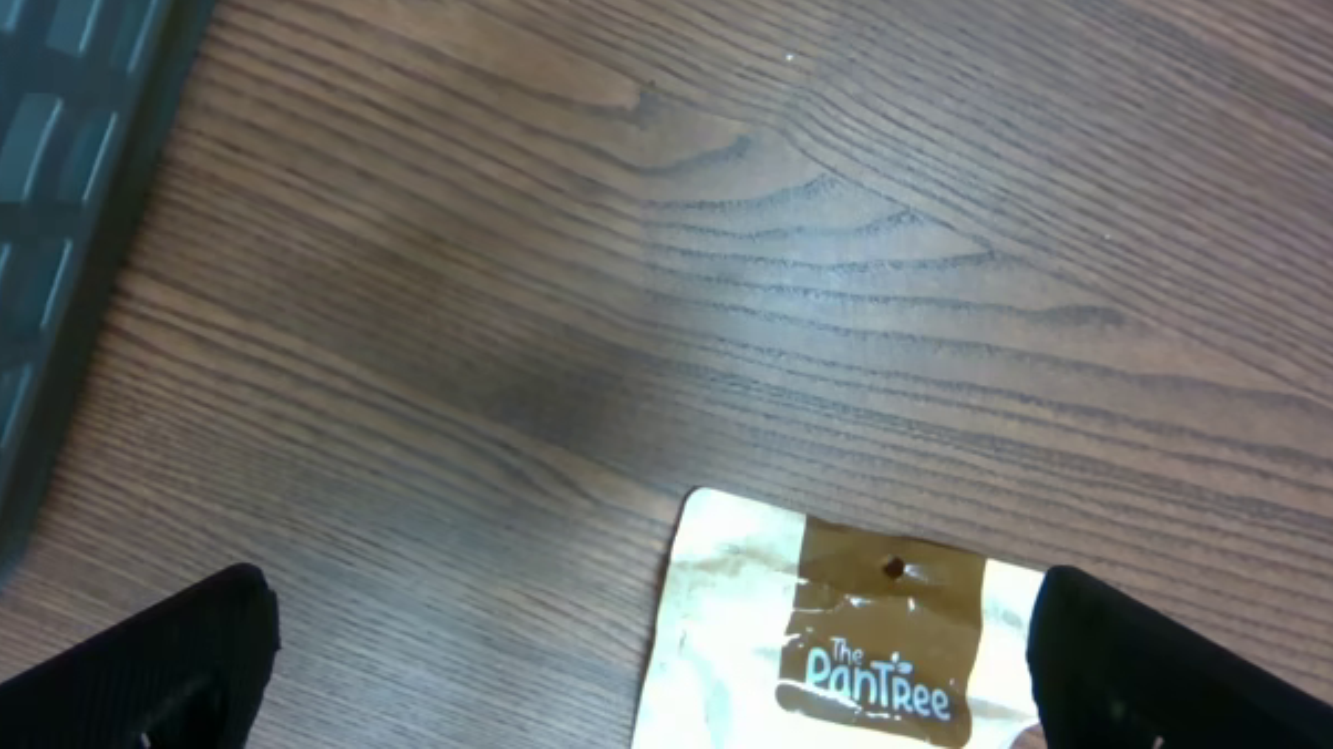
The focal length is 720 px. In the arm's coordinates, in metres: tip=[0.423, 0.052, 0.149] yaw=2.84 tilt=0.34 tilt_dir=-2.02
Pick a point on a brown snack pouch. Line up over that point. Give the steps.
Brown snack pouch: at (844, 630)
Where the gripper would land: (617, 396)
Error right in the picture: about 0.084 m
Error up in the picture: about -0.088 m
Picture right, in the arm's axes = (cos(yaw), sin(yaw)) = (cos(2.84), sin(2.84)) = (-0.955, 0.297)
Picture up, in the arm's axes = (-sin(yaw), cos(yaw)) = (-0.297, -0.955)
Move = error right * picture right + error up * picture up = 0.084 * (-0.955, 0.297) + (-0.088) * (-0.297, -0.955) = (-0.054, 0.109) m
New position = tip + move = (0.423, 0.052) + (-0.054, 0.109) = (0.369, 0.161) m
Length of the move = sqrt((-0.054)^2 + 0.109^2) = 0.122 m
Lined up before the move (within 0.02 m)? 0.122 >= 0.02, so no
